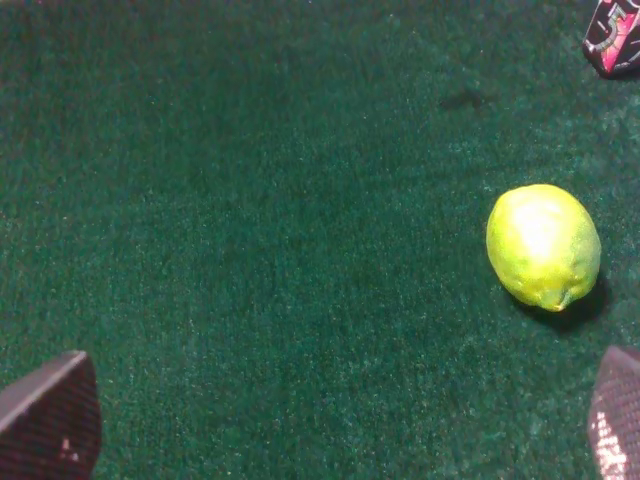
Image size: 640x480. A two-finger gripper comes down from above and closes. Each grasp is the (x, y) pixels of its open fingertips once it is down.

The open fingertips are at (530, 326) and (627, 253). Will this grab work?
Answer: No

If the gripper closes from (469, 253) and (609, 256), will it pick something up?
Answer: Yes

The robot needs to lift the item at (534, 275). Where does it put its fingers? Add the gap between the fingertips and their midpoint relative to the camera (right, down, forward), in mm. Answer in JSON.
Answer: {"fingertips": [[474, 257], [602, 250]], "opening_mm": 79, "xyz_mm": [133, 6, 381]}

